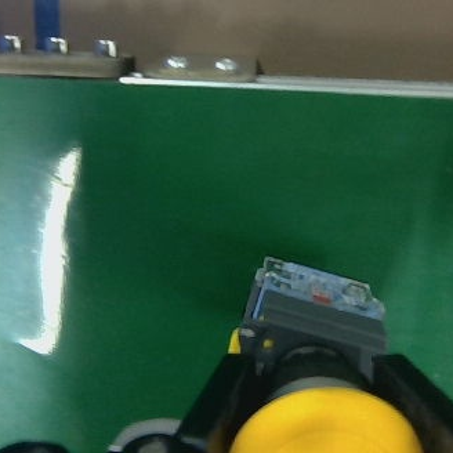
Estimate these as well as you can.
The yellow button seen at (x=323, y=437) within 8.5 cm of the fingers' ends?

Yes.

